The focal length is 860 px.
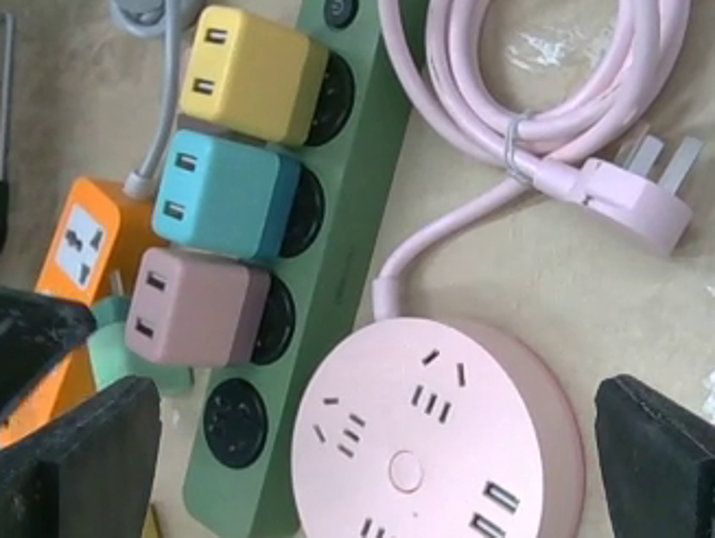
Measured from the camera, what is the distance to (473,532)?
277mm

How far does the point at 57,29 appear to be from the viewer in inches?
20.39

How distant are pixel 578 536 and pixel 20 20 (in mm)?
457

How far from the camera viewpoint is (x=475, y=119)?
0.302 metres

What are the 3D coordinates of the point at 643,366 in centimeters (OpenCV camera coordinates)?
(9.3, 3.2, 27.5)

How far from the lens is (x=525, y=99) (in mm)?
312

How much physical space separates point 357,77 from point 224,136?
55 millimetres

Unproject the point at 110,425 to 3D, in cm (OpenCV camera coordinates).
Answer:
(-3.6, 2.3, 12.4)

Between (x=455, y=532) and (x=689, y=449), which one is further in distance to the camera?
(x=455, y=532)

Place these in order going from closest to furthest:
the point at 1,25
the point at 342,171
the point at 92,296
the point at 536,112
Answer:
the point at 536,112
the point at 342,171
the point at 92,296
the point at 1,25

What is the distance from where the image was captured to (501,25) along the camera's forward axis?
12.62 inches

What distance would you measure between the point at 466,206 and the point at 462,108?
36 millimetres

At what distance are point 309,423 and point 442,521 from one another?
67mm

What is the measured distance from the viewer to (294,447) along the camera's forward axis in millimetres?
330

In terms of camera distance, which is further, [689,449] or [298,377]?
[298,377]

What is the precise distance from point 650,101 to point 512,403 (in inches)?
4.18

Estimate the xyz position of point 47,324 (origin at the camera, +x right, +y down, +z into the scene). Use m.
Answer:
(-0.113, 0.020, 0.315)

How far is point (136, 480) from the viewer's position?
0.136 metres

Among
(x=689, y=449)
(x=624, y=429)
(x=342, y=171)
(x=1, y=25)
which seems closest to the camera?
(x=689, y=449)

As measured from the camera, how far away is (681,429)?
0.113 m

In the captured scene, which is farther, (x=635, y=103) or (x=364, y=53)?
(x=364, y=53)

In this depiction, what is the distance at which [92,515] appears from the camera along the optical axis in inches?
4.56

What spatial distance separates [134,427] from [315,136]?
21.2 centimetres
